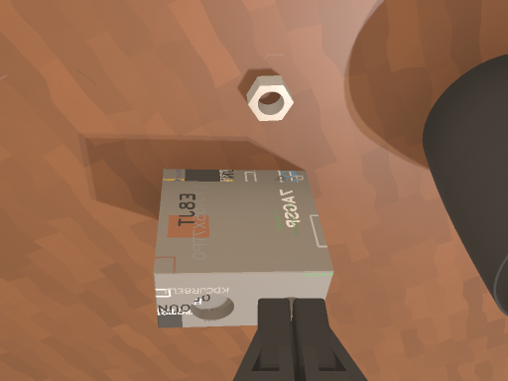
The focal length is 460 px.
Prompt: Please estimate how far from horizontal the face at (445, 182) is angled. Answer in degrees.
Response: about 86°

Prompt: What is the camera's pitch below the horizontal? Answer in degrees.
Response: about 49°

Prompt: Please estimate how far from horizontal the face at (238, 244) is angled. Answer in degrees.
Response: about 90°

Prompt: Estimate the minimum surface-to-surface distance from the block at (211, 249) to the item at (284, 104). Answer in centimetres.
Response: about 3.9 cm

